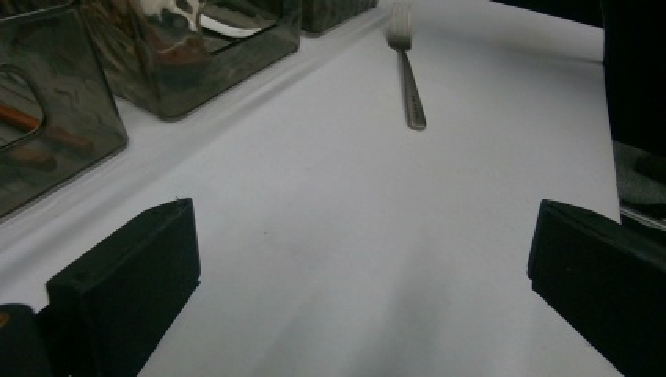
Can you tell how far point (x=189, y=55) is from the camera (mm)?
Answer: Depth: 201 mm.
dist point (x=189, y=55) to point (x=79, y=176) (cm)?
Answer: They're about 9.0 cm apart.
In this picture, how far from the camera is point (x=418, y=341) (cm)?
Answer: It's roughly 13.6 cm from the lens.
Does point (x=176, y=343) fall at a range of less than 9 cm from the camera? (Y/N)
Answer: N.
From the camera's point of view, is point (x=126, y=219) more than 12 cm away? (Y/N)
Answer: Y.
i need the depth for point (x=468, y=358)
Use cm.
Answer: 13.4 cm or so.
